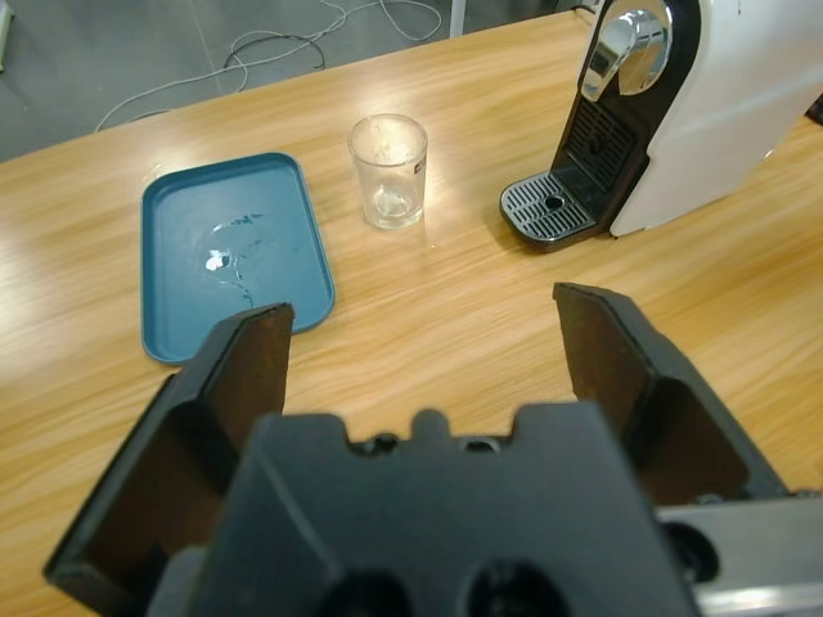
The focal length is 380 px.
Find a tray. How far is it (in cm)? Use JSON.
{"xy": [232, 252], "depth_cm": 38.9}
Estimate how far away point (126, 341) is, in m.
0.345
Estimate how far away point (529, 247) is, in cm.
39.5
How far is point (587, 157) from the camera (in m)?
0.355
